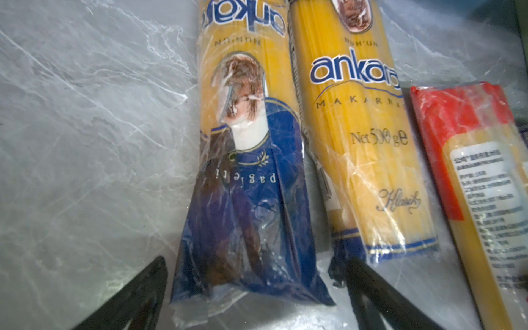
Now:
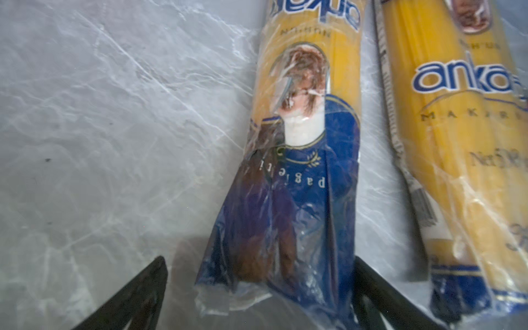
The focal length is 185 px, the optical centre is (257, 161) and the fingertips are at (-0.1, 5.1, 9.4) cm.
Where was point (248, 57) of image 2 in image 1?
[163, 53]
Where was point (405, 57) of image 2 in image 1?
[306, 52]
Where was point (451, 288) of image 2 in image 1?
[341, 251]
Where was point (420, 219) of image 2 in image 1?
[323, 195]
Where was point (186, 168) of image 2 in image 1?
[94, 167]
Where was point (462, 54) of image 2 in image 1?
[346, 50]
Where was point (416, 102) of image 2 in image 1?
[313, 92]
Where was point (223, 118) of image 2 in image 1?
[137, 114]
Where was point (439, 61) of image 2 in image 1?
[328, 56]
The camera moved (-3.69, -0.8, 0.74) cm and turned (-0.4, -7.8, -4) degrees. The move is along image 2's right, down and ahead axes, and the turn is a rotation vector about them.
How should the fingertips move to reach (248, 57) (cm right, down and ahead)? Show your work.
In image 1: (163, 53)
Lens distortion: small
With the camera's turn undone = (163, 53) rotated by (0.4, 7.8, 4) degrees = (200, 52)
Shift in x = 200 - 248 = -48 px
Pixels from centre = 200 - 257 = -57 px
Depth = (focal length * move right - pixels from centre * move ahead) / shift = (185 * (-3.69) - (-57) * 0.74) / (-48) = (-682.65 - (-42.18)) / (-48) = -640.47 / (-48) = 13.3 cm
Right of the camera: about -0.7 cm
Down from the camera: about -7.0 cm
Offset = (right, down, depth) - fingertips = (-0.7, -7.0, 13.3) - (-0.1, 5.1, 9.4) = (-0.6, -12.1, 3.9) cm
Between the fingers? no
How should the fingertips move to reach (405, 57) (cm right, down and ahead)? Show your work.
In image 1: (306, 52)
Lens distortion: small
With the camera's turn undone = (306, 52) rotated by (0.4, 7.8, 4) degrees = (343, 49)
Shift in x = 343 - 405 = -62 px
Pixels from centre = 343 - 257 = 86 px
Depth = (focal length * move right - pixels from centre * move ahead) / shift = (185 * (-3.69) - 86 * 0.74) / (-62) = (-682.65 - 63.64) / (-62) = -746.29 / (-62) = 12.0 cm
Right of the camera: about 9.6 cm
Down from the camera: about -6.4 cm
Offset = (right, down, depth) - fingertips = (9.6, -6.4, 12.0) - (-0.1, 5.1, 9.4) = (9.7, -11.5, 2.6) cm
Between the fingers? no
